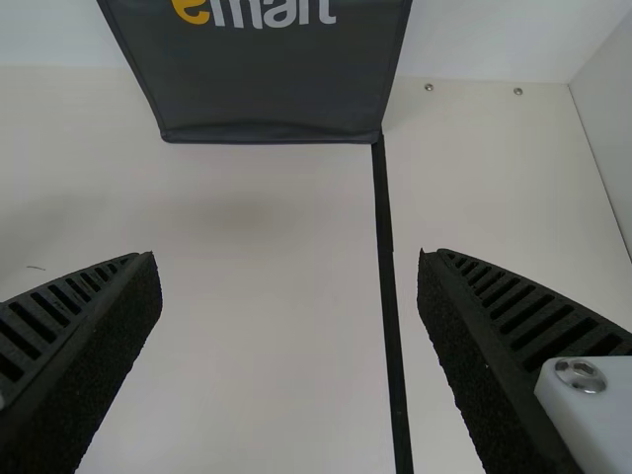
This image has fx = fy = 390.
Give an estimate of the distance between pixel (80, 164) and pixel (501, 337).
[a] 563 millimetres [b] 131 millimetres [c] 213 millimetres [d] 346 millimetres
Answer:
a
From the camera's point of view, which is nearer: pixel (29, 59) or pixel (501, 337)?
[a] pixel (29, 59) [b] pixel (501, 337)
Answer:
b
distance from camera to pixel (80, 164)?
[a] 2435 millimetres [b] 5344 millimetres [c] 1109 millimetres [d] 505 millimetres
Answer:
d
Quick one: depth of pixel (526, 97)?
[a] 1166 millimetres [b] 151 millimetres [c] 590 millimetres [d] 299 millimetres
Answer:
c
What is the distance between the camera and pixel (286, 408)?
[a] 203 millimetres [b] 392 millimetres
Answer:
b
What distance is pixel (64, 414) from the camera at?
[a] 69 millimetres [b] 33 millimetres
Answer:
a
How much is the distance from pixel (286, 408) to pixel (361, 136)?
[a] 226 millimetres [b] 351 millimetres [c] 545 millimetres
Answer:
b
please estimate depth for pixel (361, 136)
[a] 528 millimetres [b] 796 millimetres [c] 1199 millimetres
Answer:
a
